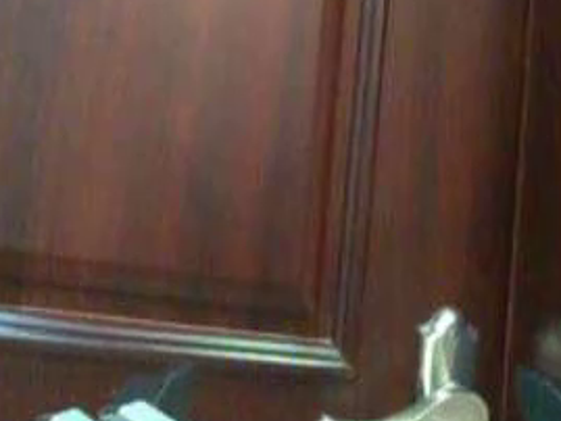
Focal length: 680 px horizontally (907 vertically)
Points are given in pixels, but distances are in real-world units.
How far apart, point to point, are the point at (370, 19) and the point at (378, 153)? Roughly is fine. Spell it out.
Three inches
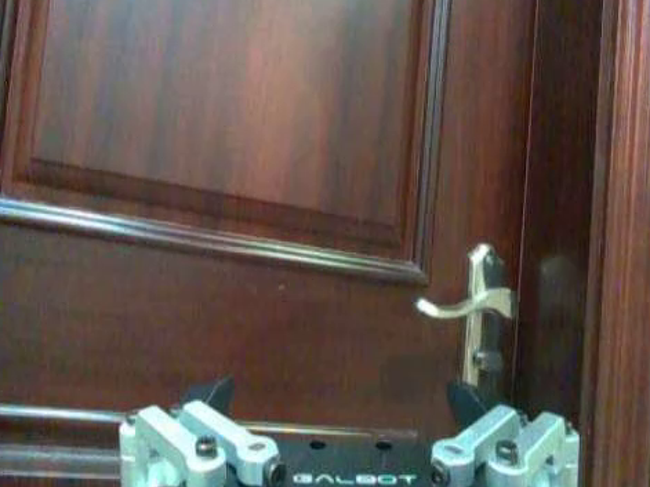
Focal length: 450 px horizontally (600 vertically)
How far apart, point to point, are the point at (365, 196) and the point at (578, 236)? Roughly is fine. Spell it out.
Nine inches
